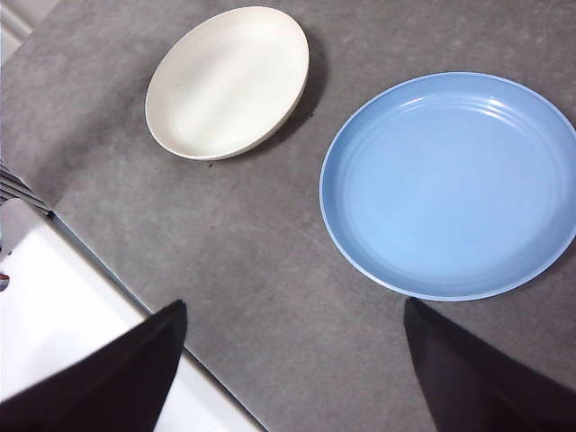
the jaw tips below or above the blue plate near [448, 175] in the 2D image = Below
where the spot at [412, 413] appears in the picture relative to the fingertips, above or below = Below
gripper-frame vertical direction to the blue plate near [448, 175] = Down
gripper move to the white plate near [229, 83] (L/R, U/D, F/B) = Left 7.7 cm, then up 4.4 cm, then forward 39.0 cm
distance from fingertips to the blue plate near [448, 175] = 26.4 cm
